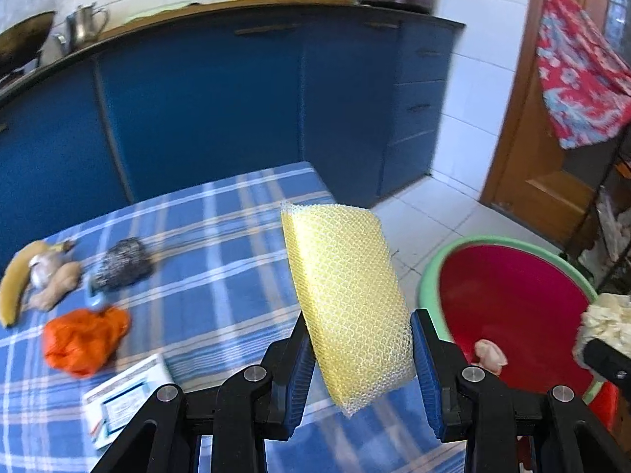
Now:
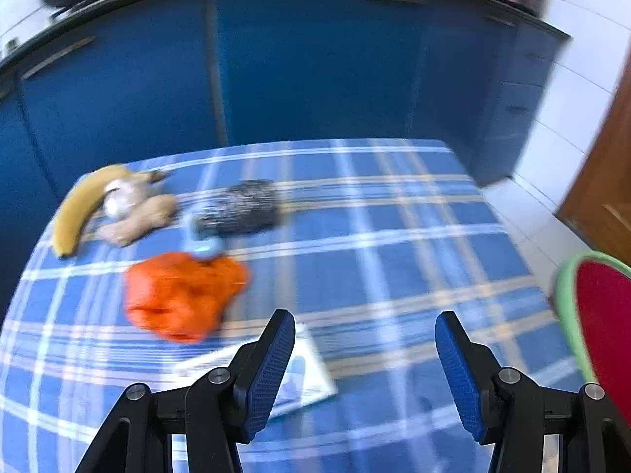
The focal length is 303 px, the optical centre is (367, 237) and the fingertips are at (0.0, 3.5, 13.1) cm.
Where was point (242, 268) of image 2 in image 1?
[126, 314]
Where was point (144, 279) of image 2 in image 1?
[50, 331]
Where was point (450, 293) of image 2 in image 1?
[285, 310]
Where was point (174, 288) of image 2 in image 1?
[70, 336]
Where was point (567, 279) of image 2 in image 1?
[431, 270]
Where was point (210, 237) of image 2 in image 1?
[99, 293]
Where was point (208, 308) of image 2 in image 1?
[97, 348]
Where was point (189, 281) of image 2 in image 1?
[82, 329]
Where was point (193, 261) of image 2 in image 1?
[92, 315]
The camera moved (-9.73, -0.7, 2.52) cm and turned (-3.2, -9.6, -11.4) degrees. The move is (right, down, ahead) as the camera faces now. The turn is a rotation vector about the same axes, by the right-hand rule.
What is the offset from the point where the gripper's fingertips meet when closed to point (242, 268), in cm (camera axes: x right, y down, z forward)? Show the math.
Match in image 1: (126, 314)
Lens distortion: too large to triangulate
Depth by eye ≈ 21.3 cm
Right of the camera ≈ -9.4 cm
Down from the camera ≈ 2.3 cm
Offset = (right, down, depth) - fingertips = (-9.4, 2.3, 21.3) - (0.0, 3.5, 13.1) = (-9.4, -1.2, 8.2) cm
Between the fingers? no
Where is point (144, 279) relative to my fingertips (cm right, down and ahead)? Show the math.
Match in image 1: (50, 331)
Lens distortion: too large to triangulate
Depth by eye ≈ 14.0 cm
Right of the camera ≈ -13.0 cm
Down from the camera ≈ 2.4 cm
Offset = (right, down, depth) - fingertips = (-13.0, 2.4, 14.0) - (0.0, 3.5, 13.1) = (-13.0, -1.1, 0.9) cm
Between the fingers? no
